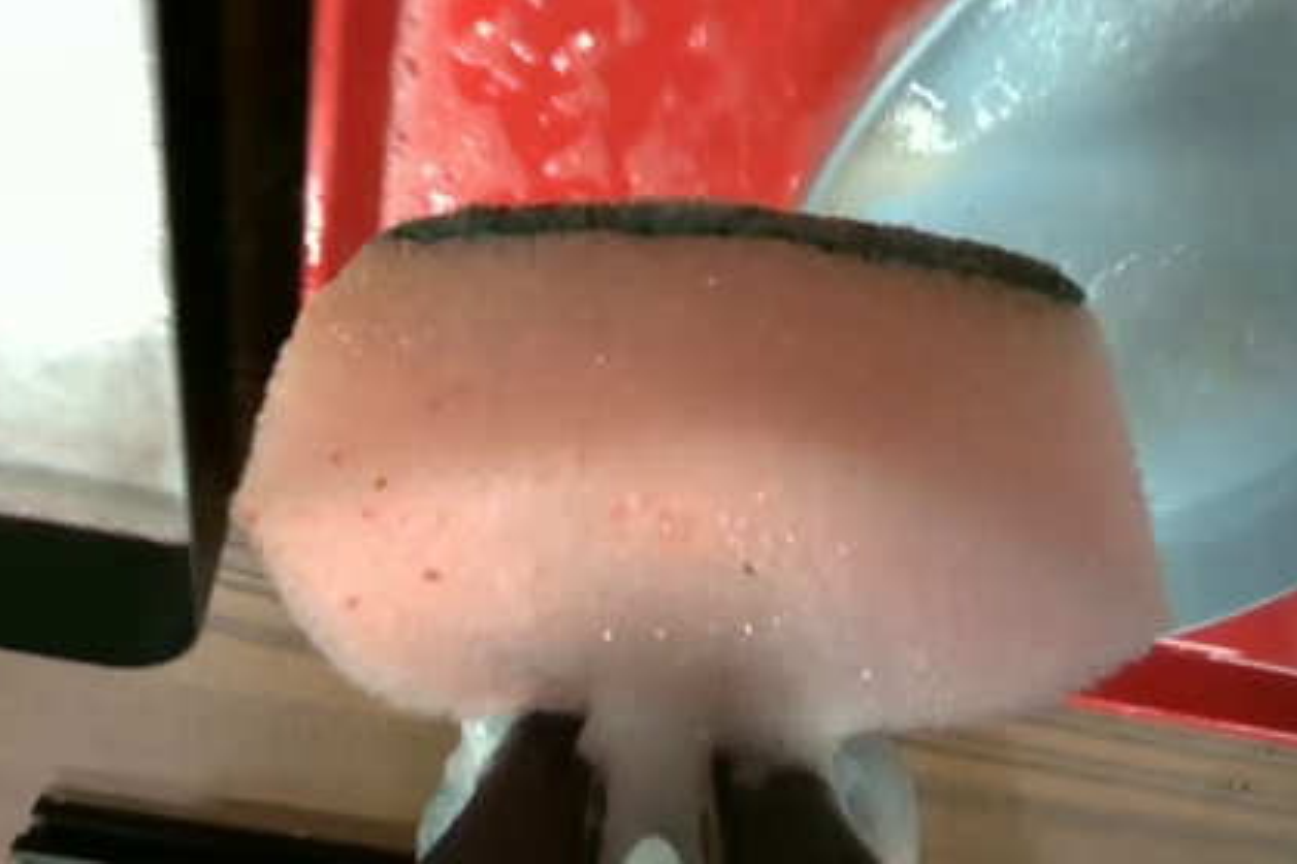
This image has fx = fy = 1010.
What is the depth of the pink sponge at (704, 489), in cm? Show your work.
Physical span ≈ 3.9 cm
Opposite edges: (695, 741), (716, 205)
Span in the image = √((716 - 695)² + (741 - 205)²) = 536 px
Distance from the camera = focal length · physical span / span in the image = 1010 · 3.9 / 536 = 7.3 cm
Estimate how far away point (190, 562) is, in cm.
26.0
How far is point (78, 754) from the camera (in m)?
0.335
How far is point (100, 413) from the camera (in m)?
0.243
